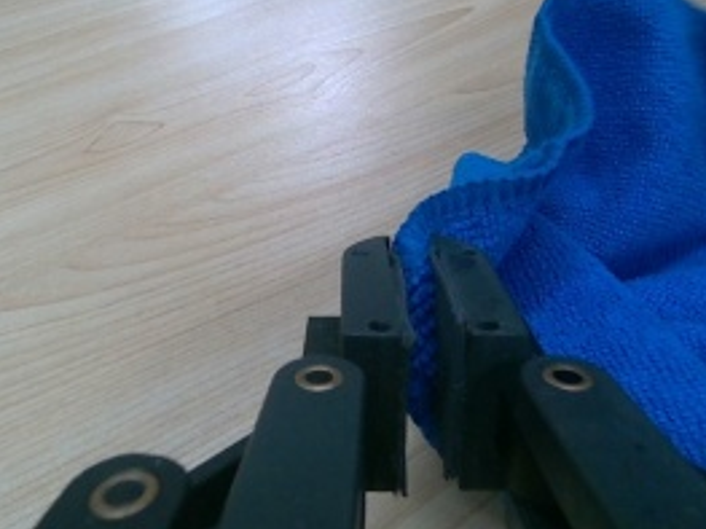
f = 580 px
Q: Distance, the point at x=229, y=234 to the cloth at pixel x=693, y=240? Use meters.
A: roughly 0.150 m
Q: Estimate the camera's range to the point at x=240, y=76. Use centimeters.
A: About 25.5 cm from the camera.
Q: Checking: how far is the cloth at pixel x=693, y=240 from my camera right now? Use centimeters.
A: Roughly 18.2 cm.
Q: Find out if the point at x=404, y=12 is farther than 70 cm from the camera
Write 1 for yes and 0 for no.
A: 0
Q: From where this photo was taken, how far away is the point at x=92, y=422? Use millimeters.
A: The point at x=92, y=422 sits about 157 mm away.
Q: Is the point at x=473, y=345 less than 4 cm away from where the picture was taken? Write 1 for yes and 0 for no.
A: 0
